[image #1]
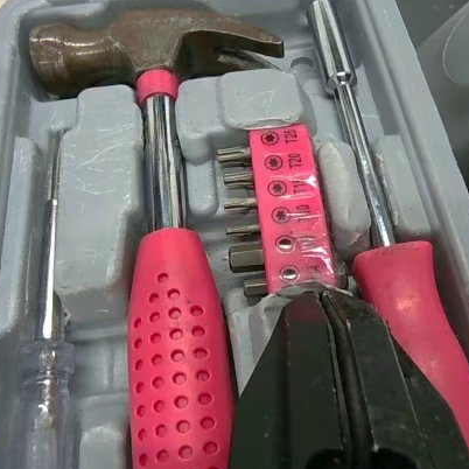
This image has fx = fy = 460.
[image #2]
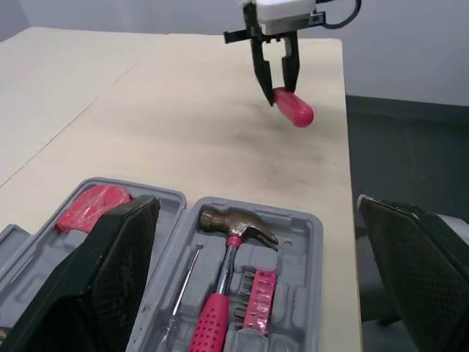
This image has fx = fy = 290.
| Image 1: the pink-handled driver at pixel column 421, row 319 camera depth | 4 in |
